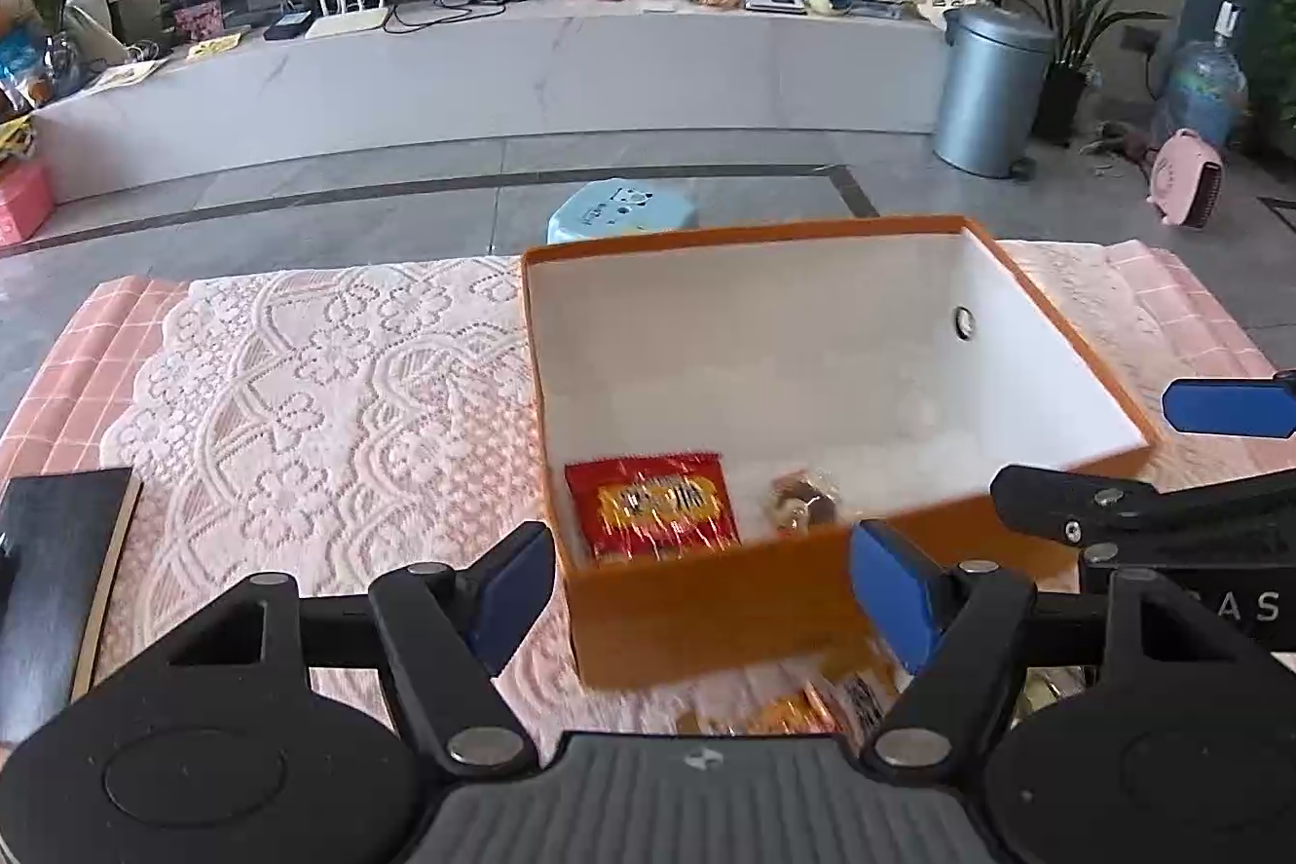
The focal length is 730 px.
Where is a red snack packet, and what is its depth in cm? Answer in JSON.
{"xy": [655, 507], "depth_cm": 37.3}
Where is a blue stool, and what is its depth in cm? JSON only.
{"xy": [621, 208], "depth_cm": 112.8}
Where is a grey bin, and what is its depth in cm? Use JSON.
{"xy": [992, 93], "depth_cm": 152.0}
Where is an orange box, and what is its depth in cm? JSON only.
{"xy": [748, 240], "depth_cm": 42.0}
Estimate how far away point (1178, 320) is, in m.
0.581
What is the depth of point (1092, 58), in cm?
195.9
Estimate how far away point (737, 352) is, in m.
0.474
